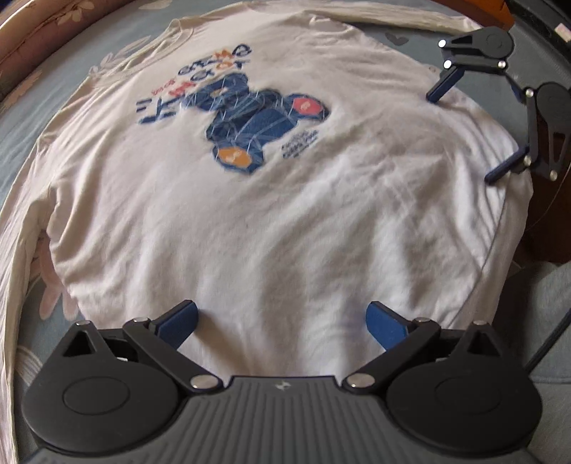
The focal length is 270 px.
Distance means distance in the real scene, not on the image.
dist point (316,364) to point (427,66) ... 35.1 centimetres
larger camera distance point (257,155) or point (424,324) ... point (257,155)
point (383,56) distance from point (257,155) ... 21.4 centimetres
sensor-to-point (427,66) distance ... 24.6 centimetres
estimated depth of point (383,56) ... 24.2 centimetres
range point (424,324) to point (441,94) ... 24.4 centimetres
point (441,94) depth (from camera) ... 20.8 centimetres
